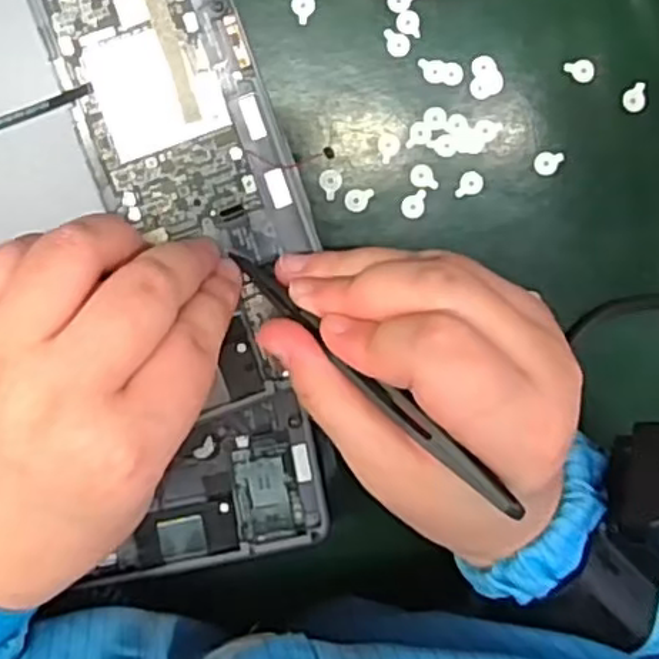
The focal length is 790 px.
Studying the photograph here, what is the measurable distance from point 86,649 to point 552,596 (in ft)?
0.470

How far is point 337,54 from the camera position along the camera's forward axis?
1.002ft

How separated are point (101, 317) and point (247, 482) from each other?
121 mm

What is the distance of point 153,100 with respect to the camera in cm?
24.9

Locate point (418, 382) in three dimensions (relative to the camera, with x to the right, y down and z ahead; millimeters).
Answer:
(22, 12, 220)

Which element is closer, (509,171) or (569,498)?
(569,498)

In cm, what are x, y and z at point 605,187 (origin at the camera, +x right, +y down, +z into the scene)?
(11.2, -6.0, 33.3)

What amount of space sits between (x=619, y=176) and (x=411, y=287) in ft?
0.481

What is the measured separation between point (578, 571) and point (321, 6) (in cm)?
21.6

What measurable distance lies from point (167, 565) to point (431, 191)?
0.174 metres

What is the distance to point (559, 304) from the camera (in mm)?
340

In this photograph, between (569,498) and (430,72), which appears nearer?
(569,498)

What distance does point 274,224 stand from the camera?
0.269 m

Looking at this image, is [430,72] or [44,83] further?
[430,72]

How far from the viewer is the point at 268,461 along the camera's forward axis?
0.311 m

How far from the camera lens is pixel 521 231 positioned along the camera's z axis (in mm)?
331

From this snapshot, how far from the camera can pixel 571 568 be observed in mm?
278

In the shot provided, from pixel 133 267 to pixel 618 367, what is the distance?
21.9 cm

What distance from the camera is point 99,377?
0.679ft

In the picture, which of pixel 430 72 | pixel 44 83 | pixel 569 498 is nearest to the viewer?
pixel 44 83

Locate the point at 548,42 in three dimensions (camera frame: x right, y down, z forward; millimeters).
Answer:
(89, -117, 316)

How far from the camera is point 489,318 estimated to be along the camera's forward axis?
23.0 cm

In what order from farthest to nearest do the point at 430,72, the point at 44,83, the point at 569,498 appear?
the point at 430,72 → the point at 569,498 → the point at 44,83
